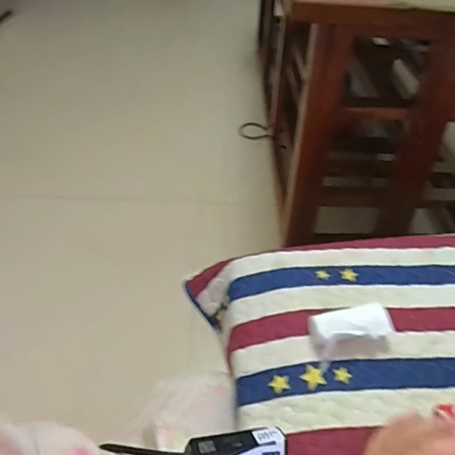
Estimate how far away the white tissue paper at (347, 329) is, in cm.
53.3
